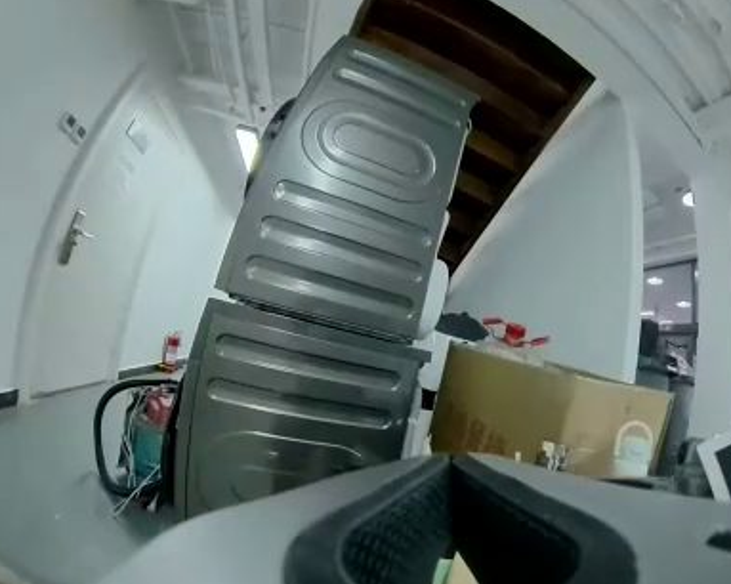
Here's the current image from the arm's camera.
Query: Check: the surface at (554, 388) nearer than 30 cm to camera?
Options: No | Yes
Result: No
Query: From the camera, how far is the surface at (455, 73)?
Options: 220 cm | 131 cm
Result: 131 cm
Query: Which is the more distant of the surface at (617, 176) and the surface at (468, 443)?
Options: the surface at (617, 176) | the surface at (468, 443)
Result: the surface at (617, 176)
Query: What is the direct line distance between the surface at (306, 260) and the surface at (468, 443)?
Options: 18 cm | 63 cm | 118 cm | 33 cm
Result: 63 cm
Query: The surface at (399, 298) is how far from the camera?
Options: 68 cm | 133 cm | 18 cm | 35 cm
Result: 68 cm
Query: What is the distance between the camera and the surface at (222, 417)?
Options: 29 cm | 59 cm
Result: 59 cm
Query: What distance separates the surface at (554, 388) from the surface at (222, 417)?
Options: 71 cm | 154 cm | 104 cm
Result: 71 cm
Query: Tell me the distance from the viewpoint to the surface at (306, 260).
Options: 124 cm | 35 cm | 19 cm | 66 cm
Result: 66 cm
